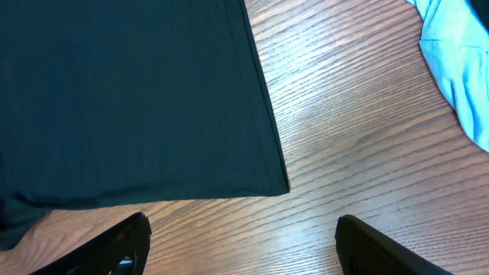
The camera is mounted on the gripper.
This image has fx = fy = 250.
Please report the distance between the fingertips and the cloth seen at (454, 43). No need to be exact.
approx. 9 in
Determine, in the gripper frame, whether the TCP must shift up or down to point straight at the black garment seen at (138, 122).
down
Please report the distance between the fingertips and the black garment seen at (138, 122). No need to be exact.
approx. 11 in
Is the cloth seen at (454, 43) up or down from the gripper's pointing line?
up
